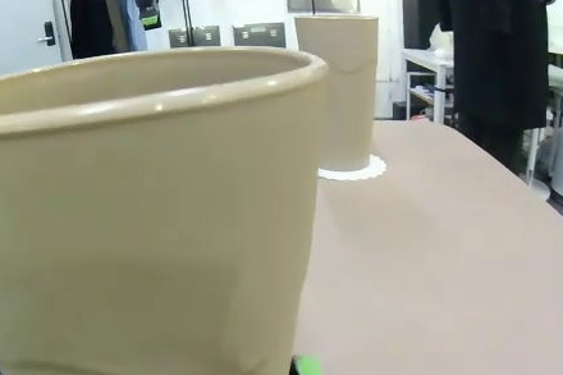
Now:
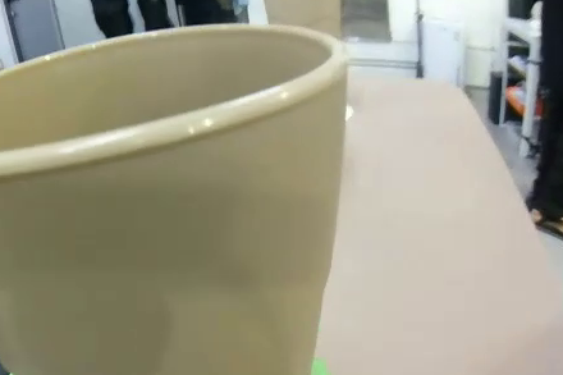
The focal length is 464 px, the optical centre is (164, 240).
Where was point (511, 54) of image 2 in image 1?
[413, 83]
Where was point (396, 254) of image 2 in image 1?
[545, 308]
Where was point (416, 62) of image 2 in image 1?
hidden
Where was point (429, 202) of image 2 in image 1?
[529, 250]
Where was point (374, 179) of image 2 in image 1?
[467, 232]
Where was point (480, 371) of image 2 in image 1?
out of view
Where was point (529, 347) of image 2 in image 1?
out of view
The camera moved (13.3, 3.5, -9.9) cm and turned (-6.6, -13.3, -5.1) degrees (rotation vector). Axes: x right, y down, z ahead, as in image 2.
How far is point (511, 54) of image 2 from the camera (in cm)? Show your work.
Match in image 1: (413, 83)
Lens distortion: too large to triangulate
Depth by eye: about 216.9 cm
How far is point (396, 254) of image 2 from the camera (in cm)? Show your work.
Match in image 1: (545, 308)
Lens distortion: too large to triangulate
Depth by eye: about 26.0 cm
